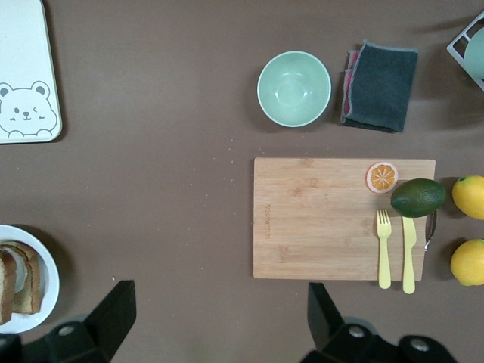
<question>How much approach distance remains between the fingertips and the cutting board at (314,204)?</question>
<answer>~38.1 centimetres.</answer>
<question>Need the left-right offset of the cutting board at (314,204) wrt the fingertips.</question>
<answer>Right 14.7 centimetres.</answer>
